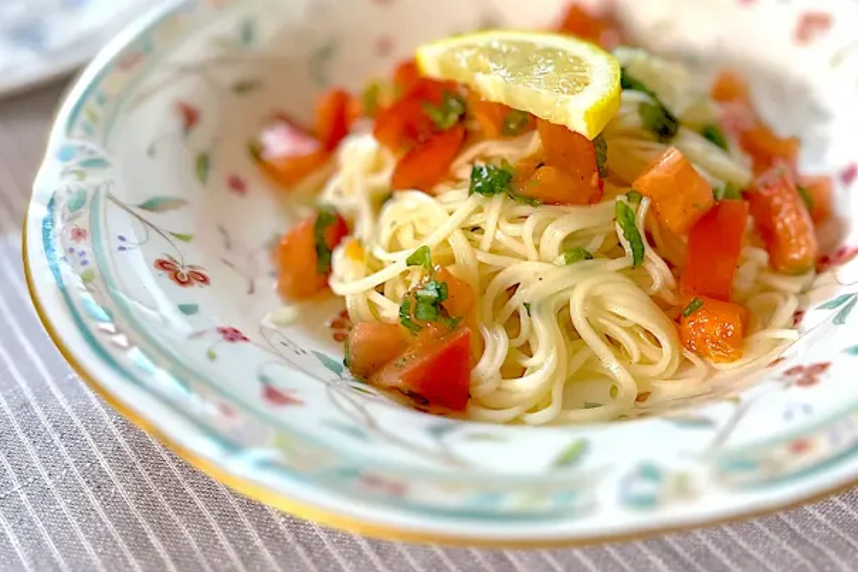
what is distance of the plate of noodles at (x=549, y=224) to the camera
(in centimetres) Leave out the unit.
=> 35.5
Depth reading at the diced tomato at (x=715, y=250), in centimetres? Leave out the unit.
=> 35.1
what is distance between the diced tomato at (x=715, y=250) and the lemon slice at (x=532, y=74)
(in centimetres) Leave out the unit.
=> 5.9
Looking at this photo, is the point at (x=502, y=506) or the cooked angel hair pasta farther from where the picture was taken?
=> cooked angel hair pasta
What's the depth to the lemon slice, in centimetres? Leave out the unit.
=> 35.7
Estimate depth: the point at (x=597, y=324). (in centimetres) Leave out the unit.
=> 34.9
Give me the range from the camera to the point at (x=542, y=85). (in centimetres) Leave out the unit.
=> 35.3
